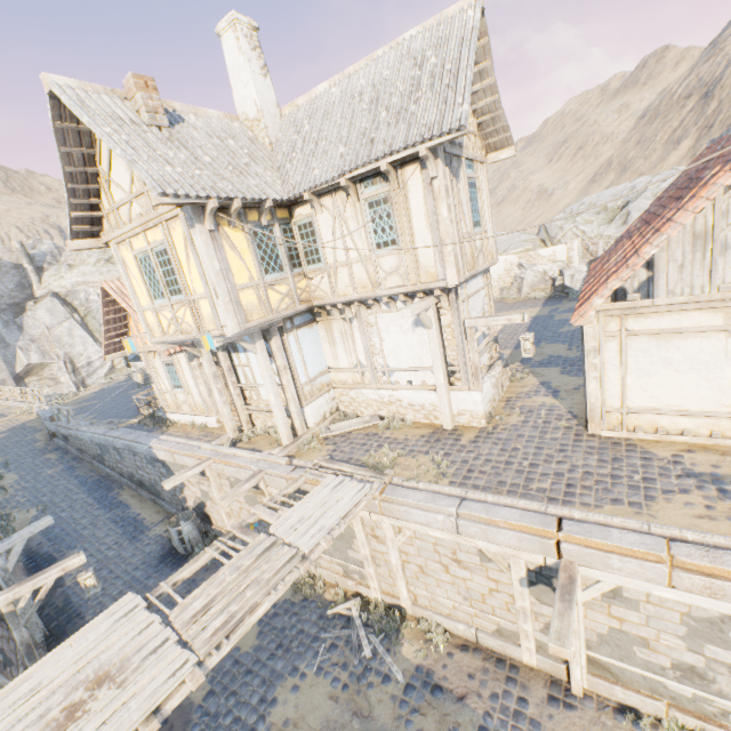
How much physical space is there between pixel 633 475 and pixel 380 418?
266 inches

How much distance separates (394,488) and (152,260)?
27.3 ft

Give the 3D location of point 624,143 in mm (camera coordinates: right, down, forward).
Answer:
(48574, -41711, 68625)

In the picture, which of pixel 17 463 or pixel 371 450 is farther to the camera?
pixel 17 463

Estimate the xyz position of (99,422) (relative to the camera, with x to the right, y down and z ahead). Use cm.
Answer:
(-1331, 283, 1831)

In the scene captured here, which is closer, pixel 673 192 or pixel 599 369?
pixel 599 369

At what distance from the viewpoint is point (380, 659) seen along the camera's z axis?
8.05 m

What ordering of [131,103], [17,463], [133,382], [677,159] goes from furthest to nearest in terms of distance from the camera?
1. [677,159]
2. [133,382]
3. [17,463]
4. [131,103]

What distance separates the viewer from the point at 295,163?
10.2 meters

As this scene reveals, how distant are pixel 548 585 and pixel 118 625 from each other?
7.38 metres

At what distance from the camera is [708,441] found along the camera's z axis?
7.46m

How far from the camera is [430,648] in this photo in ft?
26.4

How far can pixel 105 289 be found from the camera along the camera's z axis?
43.9ft

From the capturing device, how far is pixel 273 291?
9961 millimetres

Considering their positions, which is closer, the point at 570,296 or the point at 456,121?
the point at 456,121

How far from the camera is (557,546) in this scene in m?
6.04

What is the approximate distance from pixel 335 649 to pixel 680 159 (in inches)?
2595

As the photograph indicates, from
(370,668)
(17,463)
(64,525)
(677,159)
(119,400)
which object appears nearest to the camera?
(370,668)

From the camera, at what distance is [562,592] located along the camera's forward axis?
5.54 m

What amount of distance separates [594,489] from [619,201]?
2600 centimetres

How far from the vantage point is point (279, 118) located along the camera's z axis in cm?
1162

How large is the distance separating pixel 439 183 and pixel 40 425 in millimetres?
27626

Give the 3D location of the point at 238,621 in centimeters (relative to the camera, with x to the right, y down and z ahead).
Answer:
(-197, 397, 565)
